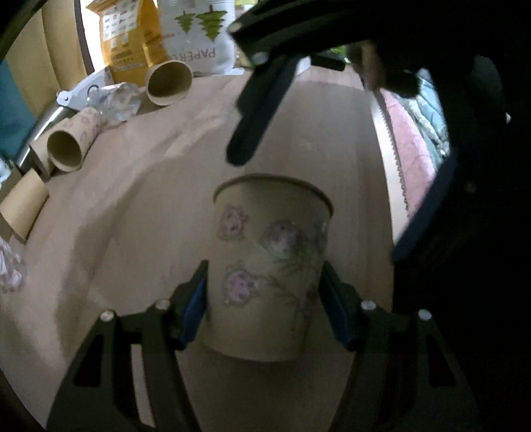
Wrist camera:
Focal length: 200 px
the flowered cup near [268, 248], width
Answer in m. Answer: I'd put it at 0.055 m.
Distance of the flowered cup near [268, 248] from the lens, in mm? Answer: Close to 87 mm.
